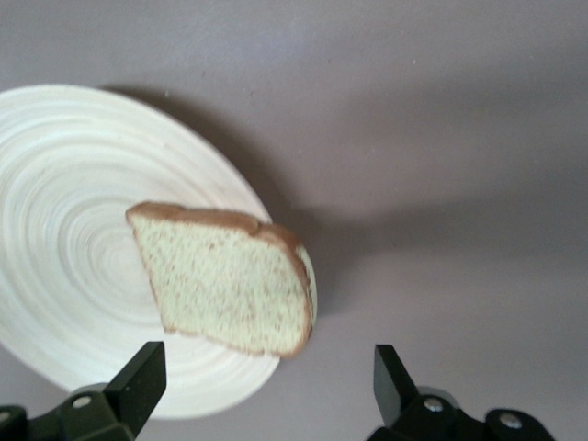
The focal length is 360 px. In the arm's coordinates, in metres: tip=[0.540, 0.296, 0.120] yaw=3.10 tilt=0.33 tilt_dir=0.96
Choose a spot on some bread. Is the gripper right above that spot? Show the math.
Bread: pixel (228, 280)
Spot straight below the gripper: (296, 278)
Offset right in the picture ≈ -0.049 m
Offset up in the picture ≈ -0.013 m
Picture right, in the arm's axes = (cos(yaw), sin(yaw)) = (cos(3.10), sin(3.10)) = (-0.999, 0.042)
Picture up, in the arm's axes = (-sin(yaw), cos(yaw)) = (-0.042, -0.999)
Move = offset right × picture right + offset up × picture up = -0.049 × (-0.999, 0.042) + (-0.013) × (-0.042, -0.999) = (0.049, 0.011) m
Target = tip + move = (0.540, 0.296) + (0.049, 0.011) = (0.589, 0.307) m
Distance to move = √(0.049² + 0.011²) = 0.050 m
Lined up (within 0.02 m)? 0.050 ≥ 0.02, so no
